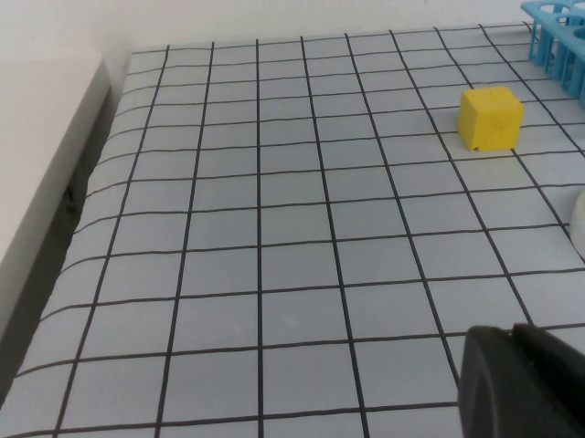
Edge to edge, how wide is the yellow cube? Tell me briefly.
The true width of the yellow cube is 2.0 inches.
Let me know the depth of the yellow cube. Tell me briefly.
The yellow cube is at a depth of 17.1 inches.
